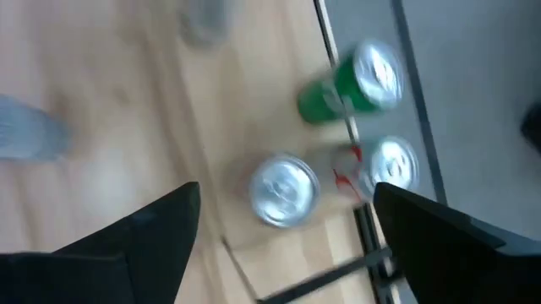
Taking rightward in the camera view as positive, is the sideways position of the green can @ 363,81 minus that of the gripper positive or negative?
Positive.

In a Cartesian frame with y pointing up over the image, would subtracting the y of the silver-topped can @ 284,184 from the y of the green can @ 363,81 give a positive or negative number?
Positive.

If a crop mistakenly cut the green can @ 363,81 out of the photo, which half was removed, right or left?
Right.

